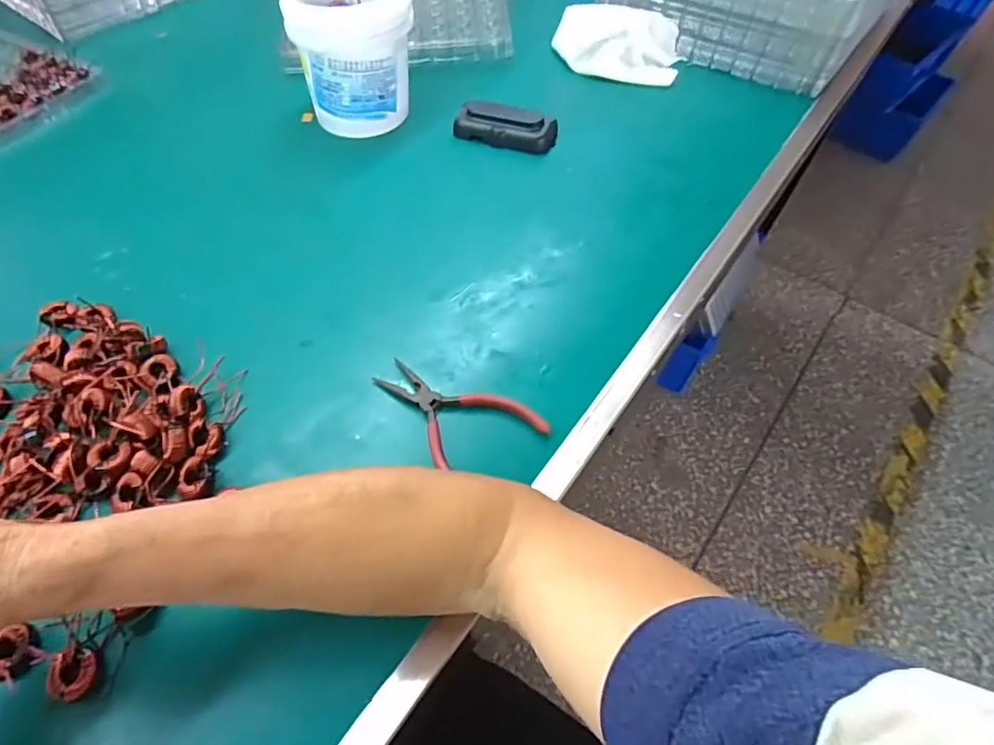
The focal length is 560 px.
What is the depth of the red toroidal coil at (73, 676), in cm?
30.4
